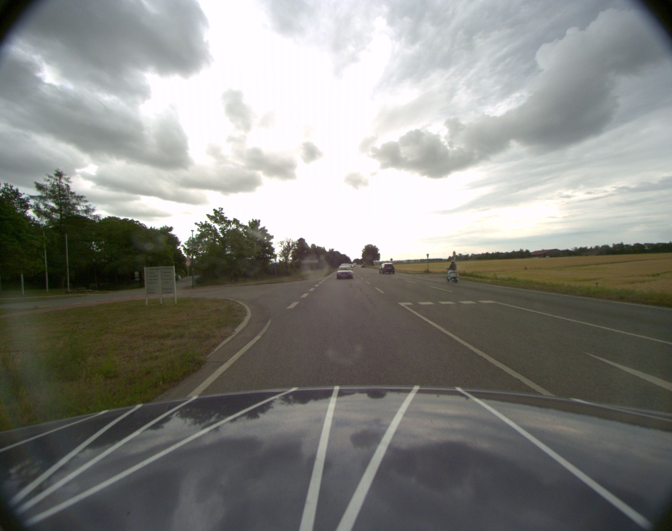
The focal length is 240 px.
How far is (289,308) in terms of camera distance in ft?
31.6

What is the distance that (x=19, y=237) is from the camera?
20.2 m

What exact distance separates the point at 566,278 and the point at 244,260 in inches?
1559

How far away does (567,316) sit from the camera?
275 inches

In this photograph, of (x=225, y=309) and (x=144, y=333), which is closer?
(x=144, y=333)

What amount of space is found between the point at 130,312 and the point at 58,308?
864 centimetres

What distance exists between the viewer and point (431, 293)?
41.4ft

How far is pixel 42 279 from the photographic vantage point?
3215 cm

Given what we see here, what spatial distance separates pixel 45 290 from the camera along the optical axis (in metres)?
28.8

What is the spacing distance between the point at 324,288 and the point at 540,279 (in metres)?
17.5

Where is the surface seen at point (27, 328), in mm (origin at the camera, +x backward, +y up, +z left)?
(-7230, -1859, 9502)

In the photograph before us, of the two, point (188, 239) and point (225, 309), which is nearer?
point (225, 309)

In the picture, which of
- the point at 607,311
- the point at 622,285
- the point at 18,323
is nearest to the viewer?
the point at 607,311

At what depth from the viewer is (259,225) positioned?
40.2 m

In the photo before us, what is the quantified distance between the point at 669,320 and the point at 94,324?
53.2ft

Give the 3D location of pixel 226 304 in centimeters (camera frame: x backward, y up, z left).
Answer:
(-1055, -162, 497)

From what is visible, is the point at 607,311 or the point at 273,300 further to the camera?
the point at 273,300

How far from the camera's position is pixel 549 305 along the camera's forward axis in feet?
28.0

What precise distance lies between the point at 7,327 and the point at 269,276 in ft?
110

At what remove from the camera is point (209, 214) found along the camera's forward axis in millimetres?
30993

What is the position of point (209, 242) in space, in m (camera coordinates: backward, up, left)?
(-31.44, 3.44, 17.07)

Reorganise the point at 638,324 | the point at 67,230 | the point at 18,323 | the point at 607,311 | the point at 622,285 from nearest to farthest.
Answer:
the point at 638,324 → the point at 607,311 → the point at 18,323 → the point at 622,285 → the point at 67,230

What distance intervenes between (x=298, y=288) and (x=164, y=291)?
8.50 meters
